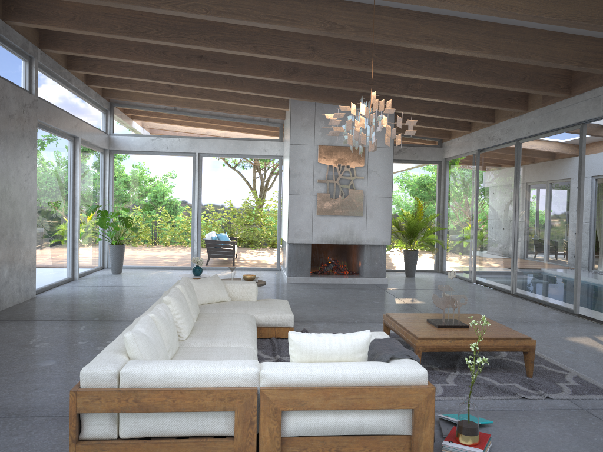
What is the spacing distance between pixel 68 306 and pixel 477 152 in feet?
26.6

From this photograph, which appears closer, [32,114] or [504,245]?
[32,114]

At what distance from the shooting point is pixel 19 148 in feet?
23.8

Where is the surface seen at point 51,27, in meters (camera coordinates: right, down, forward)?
(-3.25, -2.58, 6.78)

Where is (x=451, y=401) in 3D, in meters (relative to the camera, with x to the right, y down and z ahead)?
(1.11, 1.30, 3.87)

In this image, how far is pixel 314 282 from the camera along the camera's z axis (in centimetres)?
1018

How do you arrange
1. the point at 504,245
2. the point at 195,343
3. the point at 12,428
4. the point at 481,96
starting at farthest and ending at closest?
1. the point at 504,245
2. the point at 481,96
3. the point at 195,343
4. the point at 12,428

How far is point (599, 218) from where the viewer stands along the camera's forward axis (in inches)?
526

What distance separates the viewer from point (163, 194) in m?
12.0

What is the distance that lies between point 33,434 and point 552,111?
785 centimetres

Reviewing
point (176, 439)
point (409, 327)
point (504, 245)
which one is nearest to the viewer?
point (176, 439)

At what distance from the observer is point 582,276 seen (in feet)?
40.6

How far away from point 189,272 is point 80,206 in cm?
261

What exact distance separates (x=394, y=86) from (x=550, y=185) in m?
2.91

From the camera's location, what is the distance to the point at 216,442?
280 centimetres

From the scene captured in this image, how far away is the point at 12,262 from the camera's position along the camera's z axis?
23.3ft

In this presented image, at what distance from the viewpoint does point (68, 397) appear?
377cm

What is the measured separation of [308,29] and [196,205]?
6.79m

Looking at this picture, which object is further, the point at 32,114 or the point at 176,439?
the point at 32,114

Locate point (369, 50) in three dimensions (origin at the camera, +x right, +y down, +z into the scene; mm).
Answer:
(934, -2413, 7168)

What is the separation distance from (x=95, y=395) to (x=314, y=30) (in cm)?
462

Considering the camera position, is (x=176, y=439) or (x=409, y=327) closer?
(x=176, y=439)

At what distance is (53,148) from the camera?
29.0ft
